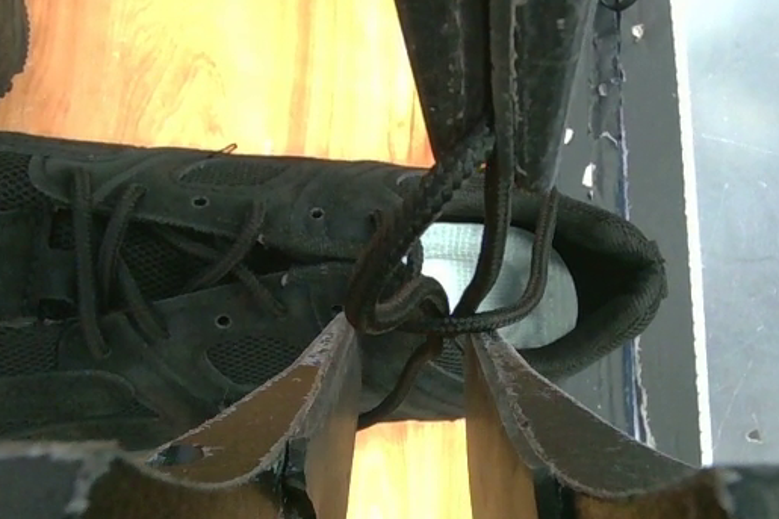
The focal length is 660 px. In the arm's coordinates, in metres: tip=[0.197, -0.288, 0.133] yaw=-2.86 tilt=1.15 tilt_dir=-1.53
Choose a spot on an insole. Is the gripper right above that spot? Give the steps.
Insole: pixel (453, 238)
Spot straight below the gripper: (260, 351)
Offset right in the image ≈ 0.051 m
Offset up in the image ≈ 0.039 m
Image right, in the arm's axes = (cos(yaw), sin(yaw)) = (cos(-2.86), sin(-2.86)) = (-0.961, -0.278)
Image up, in the arm's axes = (-sin(yaw), cos(yaw)) = (0.278, -0.961)
Move = offset right * image right + offset up * image up = 0.051 * (-0.961, -0.278) + 0.039 * (0.278, -0.961) = (-0.038, -0.052) m
Goal = tip + move = (0.197, -0.288) + (-0.038, -0.052) = (0.159, -0.340) m
Length of the move = sqrt((-0.038)^2 + (-0.052)^2) = 0.064 m
Lined up (within 0.02 m)? 0.064 >= 0.02, so no
